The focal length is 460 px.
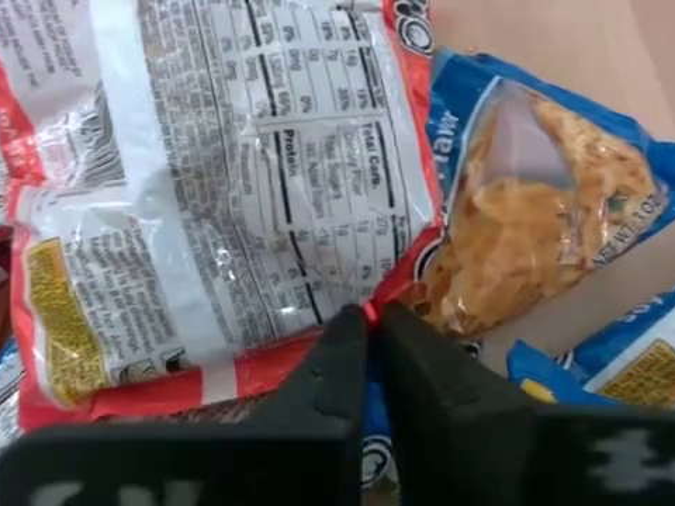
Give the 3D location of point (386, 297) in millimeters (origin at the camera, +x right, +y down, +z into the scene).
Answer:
(11, 10, 108)

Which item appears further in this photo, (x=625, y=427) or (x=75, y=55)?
(x=75, y=55)

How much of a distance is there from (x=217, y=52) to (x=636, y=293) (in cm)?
14.8

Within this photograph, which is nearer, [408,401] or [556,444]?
[556,444]

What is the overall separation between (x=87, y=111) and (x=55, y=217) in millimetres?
26

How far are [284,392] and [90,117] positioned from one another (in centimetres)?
8.3

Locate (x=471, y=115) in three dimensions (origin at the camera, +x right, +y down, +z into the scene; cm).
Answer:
(3.6, -3.7, 12.4)

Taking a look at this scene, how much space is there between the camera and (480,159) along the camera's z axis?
0.401 ft

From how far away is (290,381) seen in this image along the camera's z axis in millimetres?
69

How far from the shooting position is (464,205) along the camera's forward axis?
4.76 inches

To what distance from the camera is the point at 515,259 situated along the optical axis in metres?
0.12

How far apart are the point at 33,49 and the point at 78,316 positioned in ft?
0.22

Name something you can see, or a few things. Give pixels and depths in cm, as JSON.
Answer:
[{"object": "orange packet", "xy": [211, 211], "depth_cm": 10.2}, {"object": "blue packet", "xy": [549, 182], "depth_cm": 12.1}]

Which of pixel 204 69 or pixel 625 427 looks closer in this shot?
pixel 625 427

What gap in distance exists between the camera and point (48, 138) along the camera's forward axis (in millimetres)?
109

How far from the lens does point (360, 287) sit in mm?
106

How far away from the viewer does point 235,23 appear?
100mm

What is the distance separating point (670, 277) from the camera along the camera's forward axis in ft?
0.51
